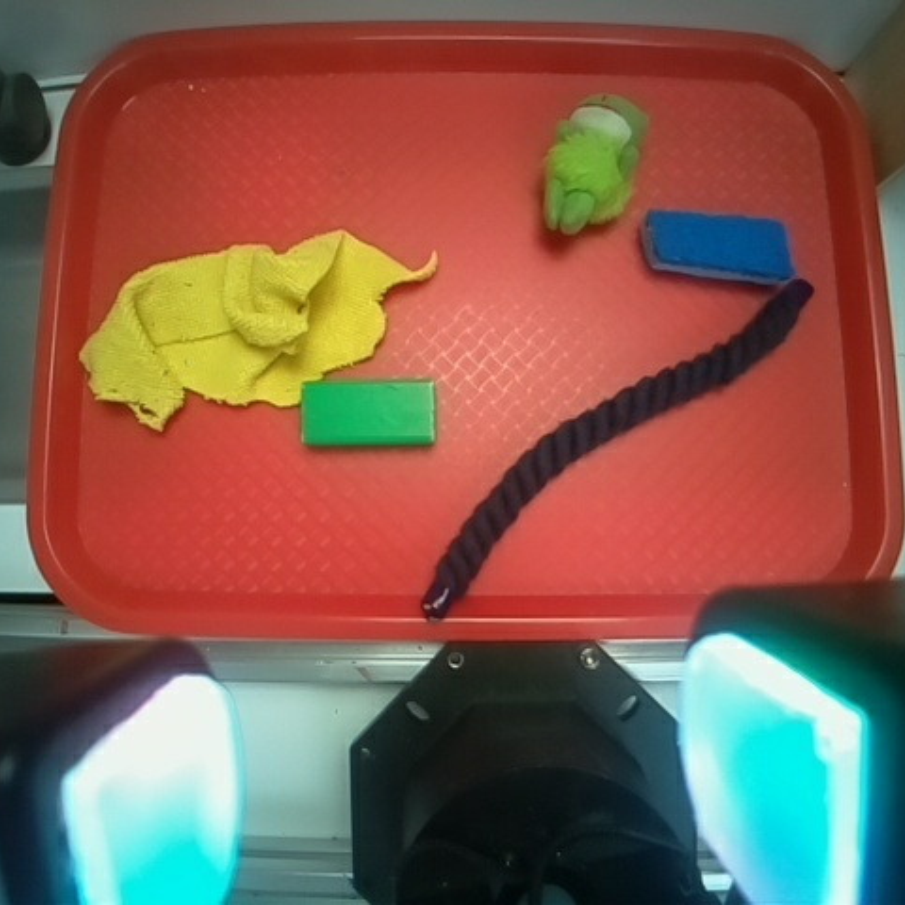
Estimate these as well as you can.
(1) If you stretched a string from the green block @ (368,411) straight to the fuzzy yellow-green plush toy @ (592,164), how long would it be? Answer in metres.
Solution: 0.145 metres.
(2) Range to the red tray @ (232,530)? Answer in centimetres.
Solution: 29.1 centimetres.
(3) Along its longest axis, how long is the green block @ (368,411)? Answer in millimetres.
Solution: 62 millimetres.
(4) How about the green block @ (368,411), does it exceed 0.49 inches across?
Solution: Yes.
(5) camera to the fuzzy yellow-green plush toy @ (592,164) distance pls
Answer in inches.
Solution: 10.4 inches.
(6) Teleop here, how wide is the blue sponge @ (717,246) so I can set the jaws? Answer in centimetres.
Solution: 3.0 centimetres.
